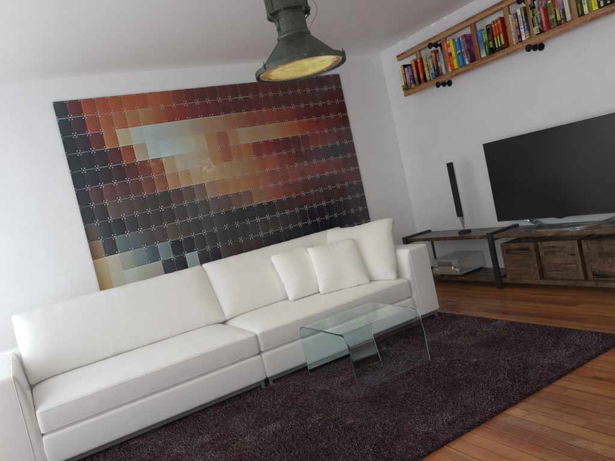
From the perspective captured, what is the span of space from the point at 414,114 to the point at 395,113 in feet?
0.97

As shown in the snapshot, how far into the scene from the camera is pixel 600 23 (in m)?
3.80

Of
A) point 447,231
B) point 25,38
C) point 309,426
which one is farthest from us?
point 447,231

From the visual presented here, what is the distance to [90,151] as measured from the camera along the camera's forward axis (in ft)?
14.2

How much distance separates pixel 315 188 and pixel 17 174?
104 inches

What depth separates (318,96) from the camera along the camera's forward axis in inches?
213

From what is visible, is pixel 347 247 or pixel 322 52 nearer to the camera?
pixel 322 52

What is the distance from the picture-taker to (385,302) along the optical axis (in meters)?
3.93

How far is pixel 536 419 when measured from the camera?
2341 mm

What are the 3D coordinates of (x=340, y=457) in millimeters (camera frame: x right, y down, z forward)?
(147, 1001, 2352)

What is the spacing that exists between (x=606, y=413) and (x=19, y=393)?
9.21ft

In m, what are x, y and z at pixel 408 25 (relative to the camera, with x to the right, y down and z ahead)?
(0.94, -1.92, 4.98)

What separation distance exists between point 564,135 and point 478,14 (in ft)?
4.21

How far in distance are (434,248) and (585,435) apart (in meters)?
3.72

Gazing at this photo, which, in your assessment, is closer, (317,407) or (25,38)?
(317,407)

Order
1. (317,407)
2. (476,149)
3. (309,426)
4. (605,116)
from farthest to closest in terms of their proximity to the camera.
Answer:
(476,149) > (605,116) > (317,407) > (309,426)

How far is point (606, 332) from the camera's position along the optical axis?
3152 millimetres

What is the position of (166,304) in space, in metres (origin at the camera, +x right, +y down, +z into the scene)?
(-0.99, 0.52, 3.74)

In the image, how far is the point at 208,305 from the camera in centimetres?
385

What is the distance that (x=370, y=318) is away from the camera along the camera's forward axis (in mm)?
3255

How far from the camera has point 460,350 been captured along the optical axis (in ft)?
10.9

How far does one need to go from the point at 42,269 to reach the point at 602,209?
4240 millimetres
